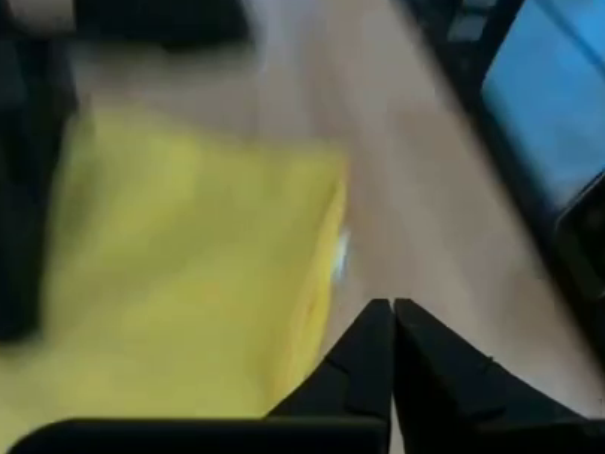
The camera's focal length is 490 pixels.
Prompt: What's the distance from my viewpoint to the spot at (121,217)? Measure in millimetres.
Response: Somewhere near 200 millimetres.

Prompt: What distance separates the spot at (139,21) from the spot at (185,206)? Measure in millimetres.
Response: About 92 millimetres, straight-line.

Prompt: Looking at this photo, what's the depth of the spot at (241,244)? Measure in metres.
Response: Roughly 0.203 metres from the viewpoint.

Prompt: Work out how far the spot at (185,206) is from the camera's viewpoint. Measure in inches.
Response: It's about 8.3 inches away.

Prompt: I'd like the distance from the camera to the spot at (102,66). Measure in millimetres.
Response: Somewhere near 256 millimetres.

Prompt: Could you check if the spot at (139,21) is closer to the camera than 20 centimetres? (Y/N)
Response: Y

